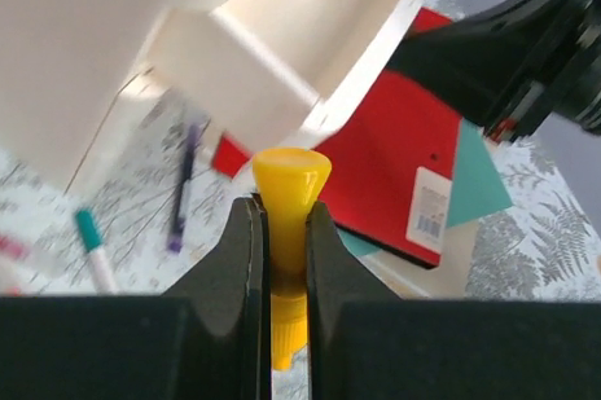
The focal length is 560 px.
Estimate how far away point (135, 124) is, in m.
0.32
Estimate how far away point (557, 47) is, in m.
0.30
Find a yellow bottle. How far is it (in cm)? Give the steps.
Location: (292, 170)
Opposite edges: (292, 148), (292, 356)
Apparent size = 356 - 148 = 208 px
Physical size ≈ 5.0 cm
Depth = focal length * physical size / apparent size = 560 * 5.0 / 208 = 13.5 cm
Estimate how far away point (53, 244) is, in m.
0.39
